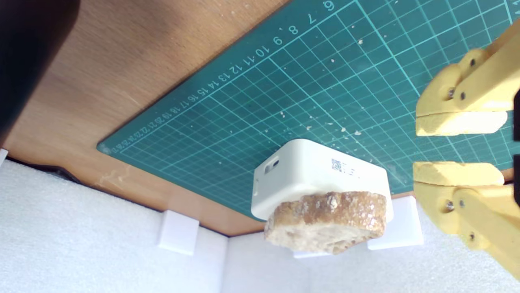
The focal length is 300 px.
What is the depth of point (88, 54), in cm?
28.8
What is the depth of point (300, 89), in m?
0.282
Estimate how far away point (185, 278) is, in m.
0.596
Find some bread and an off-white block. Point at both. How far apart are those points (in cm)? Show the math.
Bread: at (323, 223), depth ≈ 29.2 cm
Off-white block: at (179, 227), depth ≈ 60.7 cm
Difference in the image plane ≈ 23.0 cm
Depth difference = 60.7 − 29.2 = 31.5 cm
Total distance = √(difference in the image plane² + depth difference²) = √(23.0² + 31.5²) = 39.0 cm
